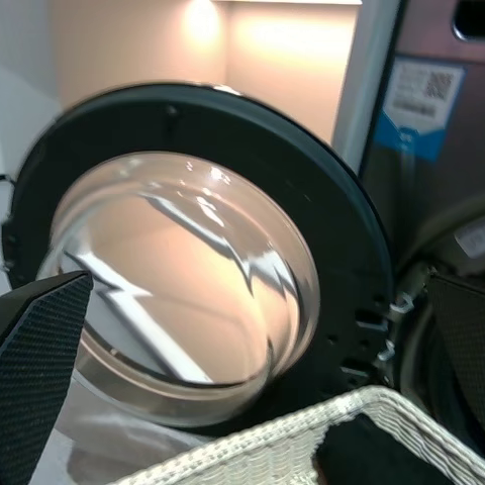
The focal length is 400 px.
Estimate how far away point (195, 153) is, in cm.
33.6
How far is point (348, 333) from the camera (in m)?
0.386
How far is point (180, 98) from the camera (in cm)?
32.1
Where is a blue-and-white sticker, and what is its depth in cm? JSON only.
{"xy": [422, 91], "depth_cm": 31.6}
